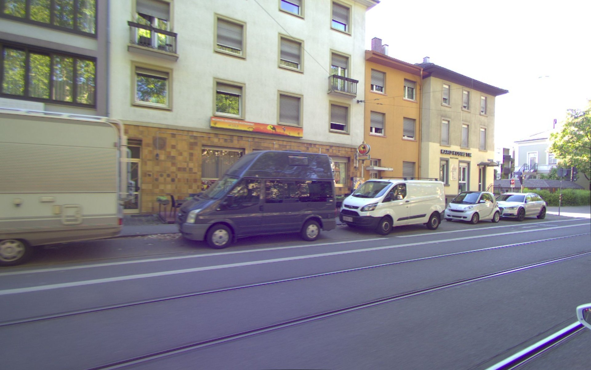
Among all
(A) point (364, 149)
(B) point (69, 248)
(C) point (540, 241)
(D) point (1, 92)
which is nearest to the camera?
(B) point (69, 248)

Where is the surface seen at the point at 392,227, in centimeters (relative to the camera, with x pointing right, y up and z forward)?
(382, -157, 1224)

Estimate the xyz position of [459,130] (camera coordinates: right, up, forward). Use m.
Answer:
(13.13, 4.42, 24.62)

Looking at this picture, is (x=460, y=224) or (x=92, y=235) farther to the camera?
(x=460, y=224)

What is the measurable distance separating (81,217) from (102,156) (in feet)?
4.28

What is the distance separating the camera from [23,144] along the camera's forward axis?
582 cm

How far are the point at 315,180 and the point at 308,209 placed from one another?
0.93 meters

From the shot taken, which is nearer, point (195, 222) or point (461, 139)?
point (195, 222)

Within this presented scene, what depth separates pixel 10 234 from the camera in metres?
5.84

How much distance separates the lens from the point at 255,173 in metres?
8.54

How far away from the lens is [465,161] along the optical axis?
2531 centimetres

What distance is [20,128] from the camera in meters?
5.79

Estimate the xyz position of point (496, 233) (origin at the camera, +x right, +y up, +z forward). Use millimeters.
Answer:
(6983, -1574, 10641)

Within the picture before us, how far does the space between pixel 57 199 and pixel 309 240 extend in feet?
21.0

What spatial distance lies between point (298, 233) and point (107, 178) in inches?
231

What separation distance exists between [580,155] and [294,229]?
156 feet

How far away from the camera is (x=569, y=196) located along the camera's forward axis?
34155 mm

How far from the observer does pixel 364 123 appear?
20.4 metres

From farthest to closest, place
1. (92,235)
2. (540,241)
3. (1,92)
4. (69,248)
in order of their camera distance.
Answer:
(1,92) → (540,241) → (69,248) → (92,235)

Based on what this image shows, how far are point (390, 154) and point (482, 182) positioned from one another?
10850 millimetres

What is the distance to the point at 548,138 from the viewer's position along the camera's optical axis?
141 ft

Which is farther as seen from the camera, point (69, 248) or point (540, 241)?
point (540, 241)

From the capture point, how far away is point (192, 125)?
1464cm
